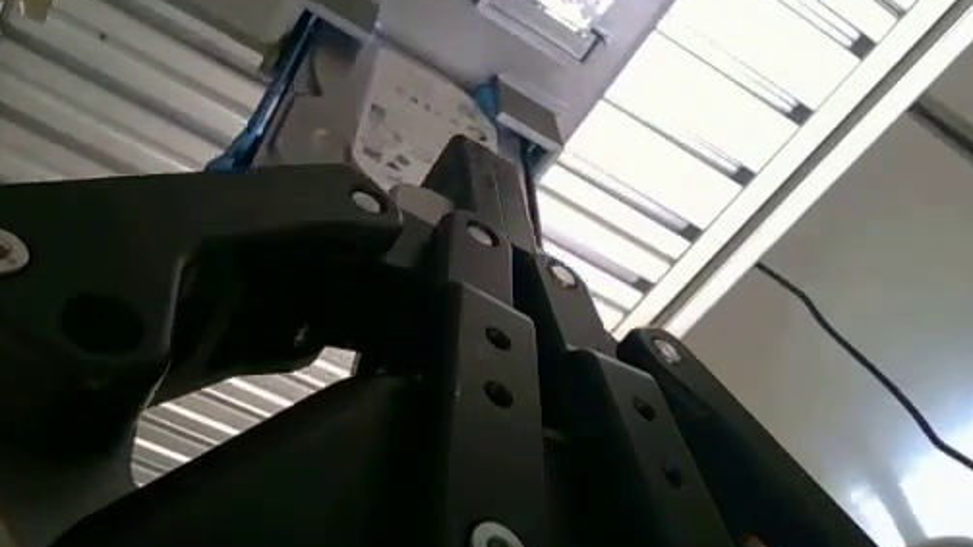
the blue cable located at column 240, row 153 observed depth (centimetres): 22
